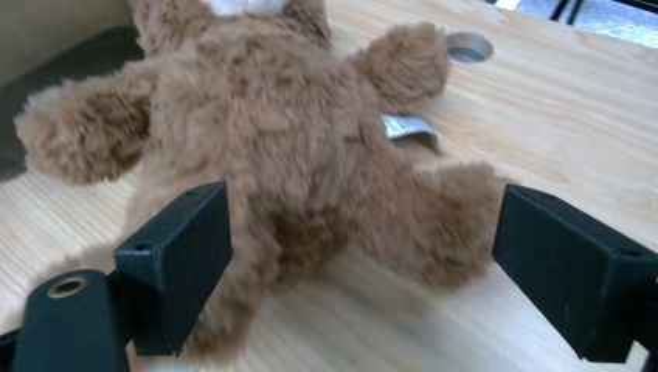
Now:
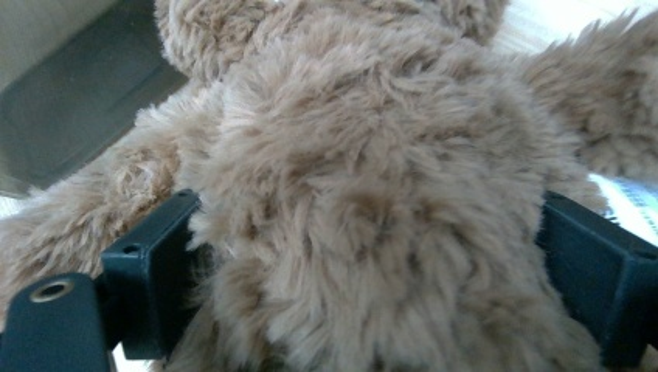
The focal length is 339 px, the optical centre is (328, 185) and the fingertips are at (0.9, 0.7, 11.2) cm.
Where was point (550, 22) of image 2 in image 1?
[355, 42]
